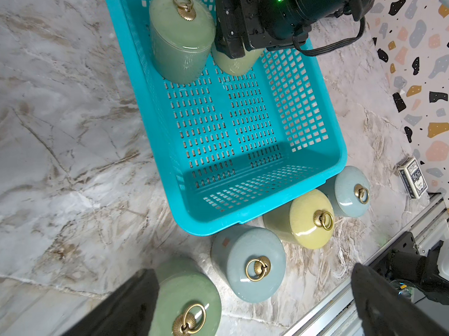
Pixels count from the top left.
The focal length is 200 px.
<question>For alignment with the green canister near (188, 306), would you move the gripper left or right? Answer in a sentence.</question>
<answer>To bring the tool in line with the green canister near (188, 306), nudge it left.</answer>
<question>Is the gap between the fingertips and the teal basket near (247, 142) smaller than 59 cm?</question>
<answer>Yep.</answer>
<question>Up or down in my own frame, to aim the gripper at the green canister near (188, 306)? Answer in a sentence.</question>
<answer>In the gripper frame, the vertical direction toward the green canister near (188, 306) is down.</answer>
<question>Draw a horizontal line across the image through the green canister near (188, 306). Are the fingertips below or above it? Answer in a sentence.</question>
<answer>The fingertips appear above the green canister near (188, 306) in the image.</answer>
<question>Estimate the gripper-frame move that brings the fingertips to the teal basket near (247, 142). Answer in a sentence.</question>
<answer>Using the gripper's own axes, the move from the fingertips to the teal basket near (247, 142) is 1.4 cm left, 4.5 cm down and 27.1 cm forward.</answer>
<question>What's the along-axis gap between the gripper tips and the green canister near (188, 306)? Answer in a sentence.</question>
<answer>The approach depth from the fingertips to the green canister near (188, 306) is about 5.6 cm.</answer>
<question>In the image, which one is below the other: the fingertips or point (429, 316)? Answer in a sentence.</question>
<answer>Point (429, 316) appears below the fingertips in the image.</answer>
